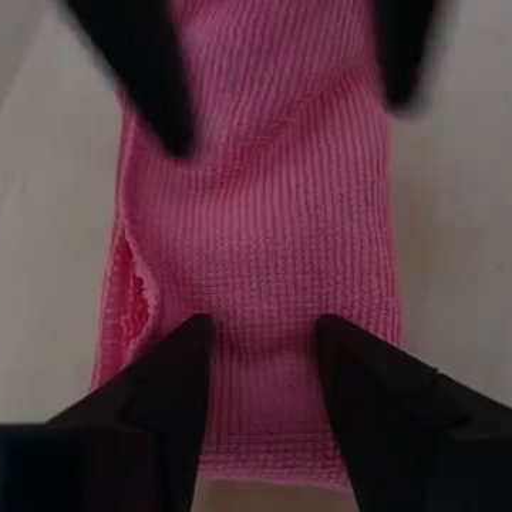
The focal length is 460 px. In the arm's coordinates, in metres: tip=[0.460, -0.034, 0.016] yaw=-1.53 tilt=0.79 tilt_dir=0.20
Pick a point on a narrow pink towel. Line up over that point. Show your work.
Narrow pink towel: at (263, 242)
Where the gripper would land: (275, 346)
Gap right in the picture ≈ -0.001 m
Gap up in the picture ≈ 0.025 m
Picture right, in the arm's axes = (cos(yaw), sin(yaw)) = (cos(-1.53), sin(-1.53)) = (0.041, -0.999)
Picture up, in the arm's axes = (-sin(yaw), cos(yaw)) = (0.999, 0.041)
Move = gap right × picture right + gap up × picture up = -0.001 × (0.041, -0.999) + 0.025 × (0.999, 0.041) = (0.025, 0.002) m
Target = tip + move = (0.460, -0.034) + (0.025, 0.002) = (0.485, -0.032) m
Length of the move = √(0.025² + 0.002²) = 0.025 m
Already lined up (within 0.02 m)? 0.025 ≥ 0.02, so no
